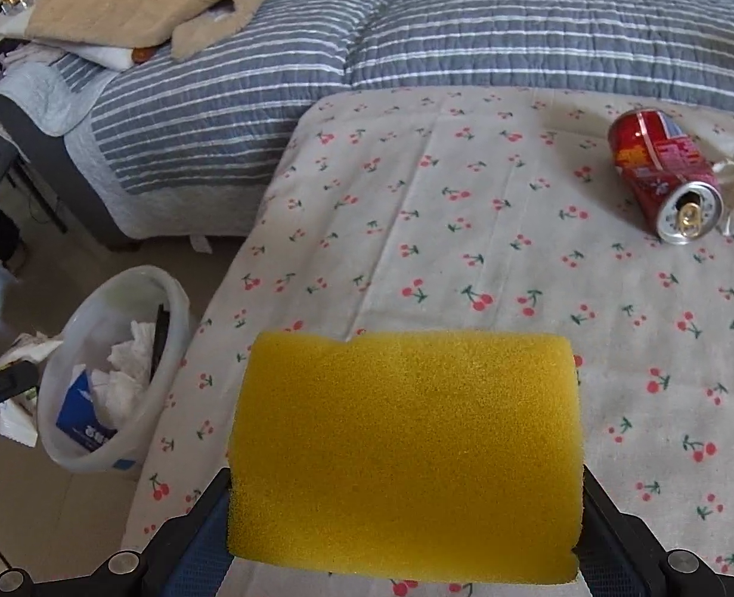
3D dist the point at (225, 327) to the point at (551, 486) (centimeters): 23.9
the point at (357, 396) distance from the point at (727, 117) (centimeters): 39.6
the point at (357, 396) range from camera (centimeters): 9.6
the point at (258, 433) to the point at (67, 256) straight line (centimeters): 138.5
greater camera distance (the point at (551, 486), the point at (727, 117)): point at (727, 117)
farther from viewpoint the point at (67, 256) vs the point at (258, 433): point at (67, 256)
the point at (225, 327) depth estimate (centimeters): 27.3
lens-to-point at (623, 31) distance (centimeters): 28.3
